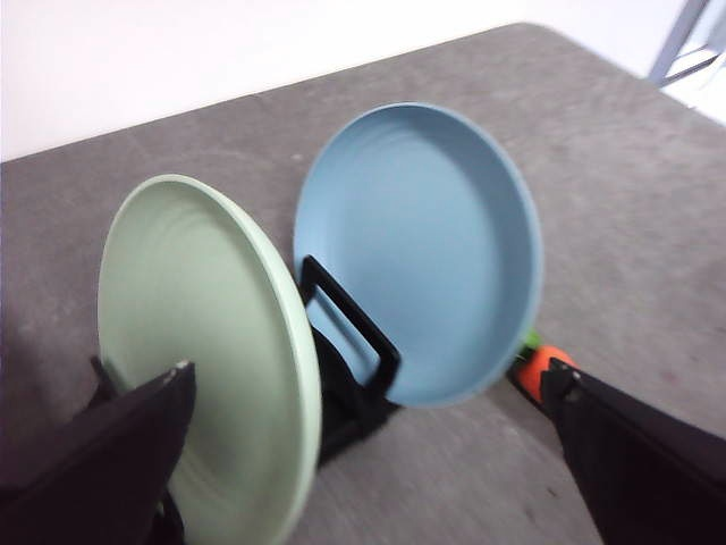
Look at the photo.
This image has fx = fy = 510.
Estimate how far from the lens the surface at (359, 521) is.
=> 13.1 inches.
Is a green plate visible? Yes or no?
=> Yes.
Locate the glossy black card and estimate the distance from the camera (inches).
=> Not in view.
